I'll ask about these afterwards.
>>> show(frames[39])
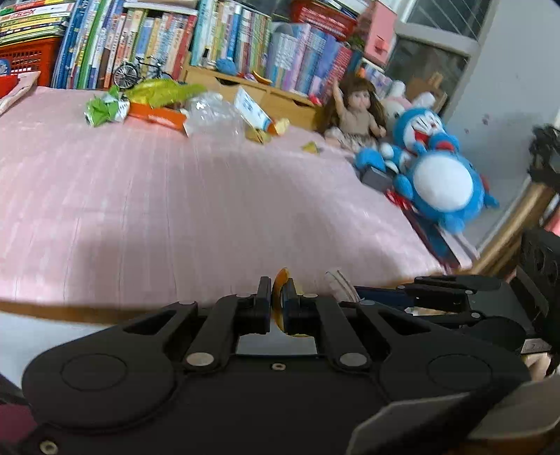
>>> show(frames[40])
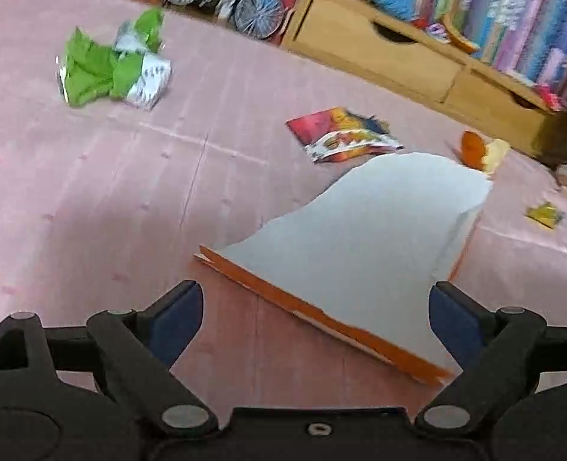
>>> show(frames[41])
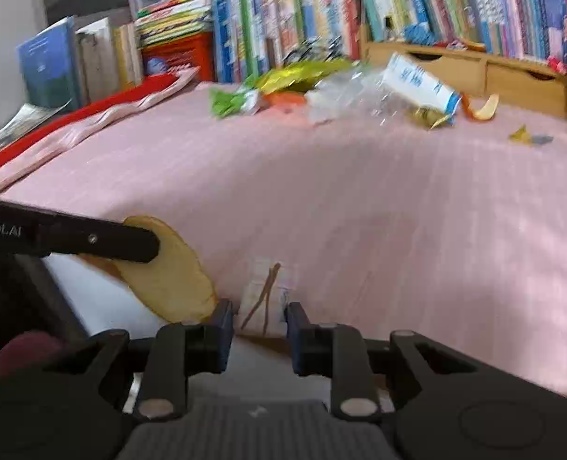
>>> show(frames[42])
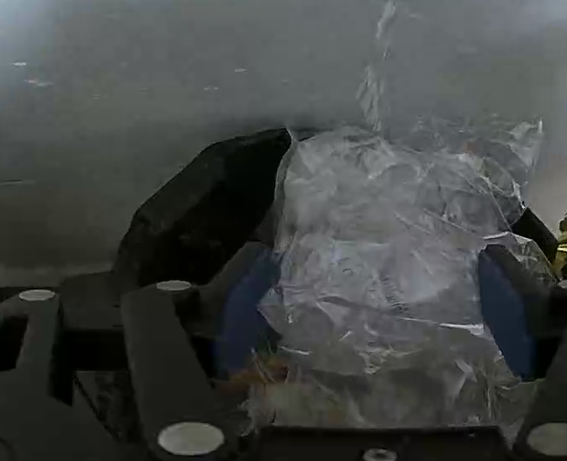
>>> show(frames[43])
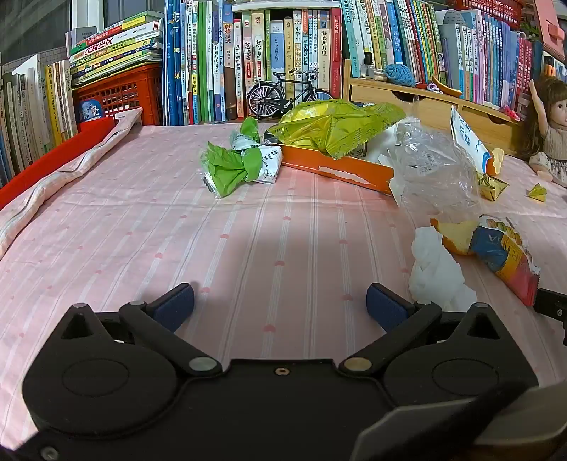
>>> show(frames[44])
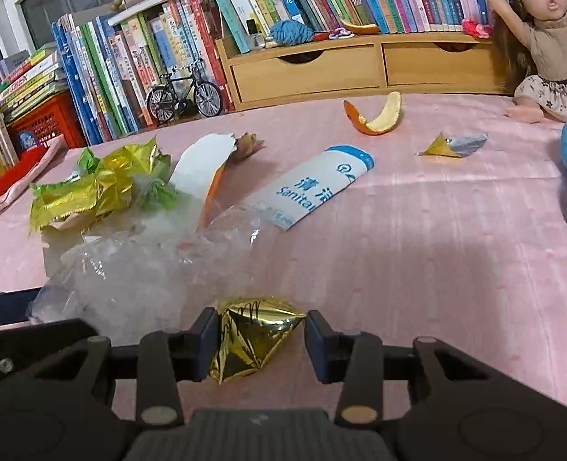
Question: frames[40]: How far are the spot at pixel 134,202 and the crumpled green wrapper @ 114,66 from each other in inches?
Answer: 4.2

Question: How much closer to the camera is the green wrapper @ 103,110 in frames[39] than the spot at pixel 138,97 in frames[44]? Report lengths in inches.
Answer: 11.5

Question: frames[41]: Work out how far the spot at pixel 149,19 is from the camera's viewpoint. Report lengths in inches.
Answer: 30.2

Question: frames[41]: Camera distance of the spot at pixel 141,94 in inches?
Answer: 27.8

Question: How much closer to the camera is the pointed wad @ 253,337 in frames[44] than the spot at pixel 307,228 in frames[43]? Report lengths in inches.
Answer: 2.6

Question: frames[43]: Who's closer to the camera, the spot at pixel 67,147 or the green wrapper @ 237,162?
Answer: green wrapper @ 237,162

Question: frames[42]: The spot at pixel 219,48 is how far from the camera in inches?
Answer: 12.4

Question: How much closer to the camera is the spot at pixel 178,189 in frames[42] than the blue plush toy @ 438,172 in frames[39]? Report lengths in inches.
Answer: 6.1

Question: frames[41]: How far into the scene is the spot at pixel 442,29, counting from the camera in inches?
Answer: 23.0

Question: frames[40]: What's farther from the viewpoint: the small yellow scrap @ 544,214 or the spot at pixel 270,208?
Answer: small yellow scrap @ 544,214

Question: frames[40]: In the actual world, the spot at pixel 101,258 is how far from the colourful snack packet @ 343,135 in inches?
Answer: 8.8

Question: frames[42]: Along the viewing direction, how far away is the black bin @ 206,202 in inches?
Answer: 14.0

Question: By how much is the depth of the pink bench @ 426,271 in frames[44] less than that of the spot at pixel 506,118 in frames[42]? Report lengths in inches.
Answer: 9.5

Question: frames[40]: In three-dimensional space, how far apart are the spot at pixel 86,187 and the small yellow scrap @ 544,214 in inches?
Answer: 17.3

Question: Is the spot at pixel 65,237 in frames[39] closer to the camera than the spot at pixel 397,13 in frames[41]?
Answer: yes

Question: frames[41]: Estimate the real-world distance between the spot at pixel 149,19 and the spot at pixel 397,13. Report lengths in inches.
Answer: 25.1

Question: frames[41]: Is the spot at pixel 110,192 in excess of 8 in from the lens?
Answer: yes

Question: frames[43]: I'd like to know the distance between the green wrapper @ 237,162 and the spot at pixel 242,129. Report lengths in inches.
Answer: 2.4

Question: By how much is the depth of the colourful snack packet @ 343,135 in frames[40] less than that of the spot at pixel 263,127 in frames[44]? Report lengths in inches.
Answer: 3.5

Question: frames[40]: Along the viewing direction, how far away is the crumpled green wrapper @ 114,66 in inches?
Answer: 10.7

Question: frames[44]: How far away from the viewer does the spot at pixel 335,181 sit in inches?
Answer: 10.9

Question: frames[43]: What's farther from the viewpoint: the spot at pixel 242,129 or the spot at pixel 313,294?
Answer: spot at pixel 242,129

